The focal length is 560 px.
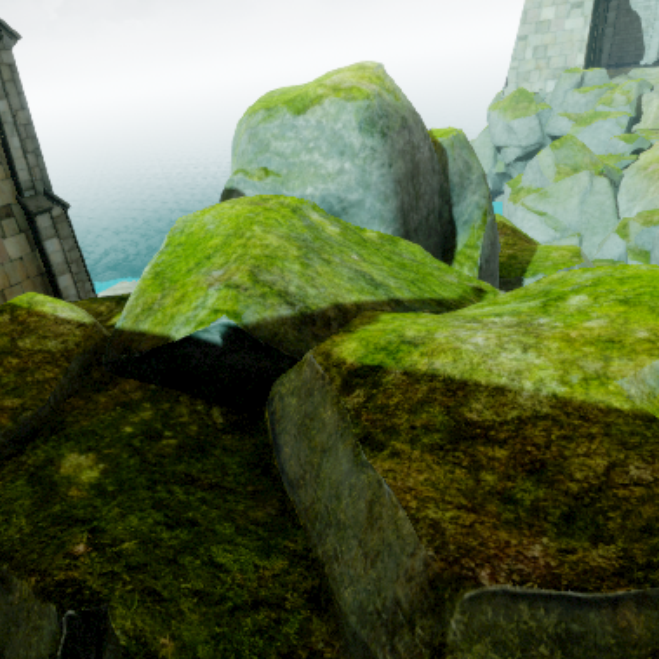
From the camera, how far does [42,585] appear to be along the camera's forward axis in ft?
6.48

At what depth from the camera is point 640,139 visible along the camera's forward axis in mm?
38696

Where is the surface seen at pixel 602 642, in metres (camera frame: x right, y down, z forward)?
(0.68, 0.80, 1.49)

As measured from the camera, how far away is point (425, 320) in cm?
285

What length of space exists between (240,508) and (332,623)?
75 cm

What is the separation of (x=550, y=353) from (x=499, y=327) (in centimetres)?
32

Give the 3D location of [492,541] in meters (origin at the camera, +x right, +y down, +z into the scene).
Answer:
(0.46, 0.61, 1.65)

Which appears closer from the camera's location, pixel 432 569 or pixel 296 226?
pixel 432 569

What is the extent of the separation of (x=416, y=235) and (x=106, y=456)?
5.55m

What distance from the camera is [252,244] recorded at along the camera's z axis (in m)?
3.90

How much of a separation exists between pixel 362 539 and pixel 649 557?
81 cm

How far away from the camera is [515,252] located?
35.0 ft

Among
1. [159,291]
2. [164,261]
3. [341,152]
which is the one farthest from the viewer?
[341,152]

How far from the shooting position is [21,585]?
2.01 m

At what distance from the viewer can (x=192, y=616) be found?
1.91 metres

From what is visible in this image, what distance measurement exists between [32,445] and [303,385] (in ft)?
5.02

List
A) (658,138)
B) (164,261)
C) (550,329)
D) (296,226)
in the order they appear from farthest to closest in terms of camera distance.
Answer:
(658,138) > (296,226) > (164,261) > (550,329)

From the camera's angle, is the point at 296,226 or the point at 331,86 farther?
the point at 331,86

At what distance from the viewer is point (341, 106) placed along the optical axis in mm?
6770

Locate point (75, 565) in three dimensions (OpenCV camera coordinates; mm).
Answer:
(-1031, 962, 2058)

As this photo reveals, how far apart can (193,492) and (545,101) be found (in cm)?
5498

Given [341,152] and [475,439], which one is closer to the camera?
[475,439]

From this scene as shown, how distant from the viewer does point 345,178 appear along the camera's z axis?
6852 millimetres
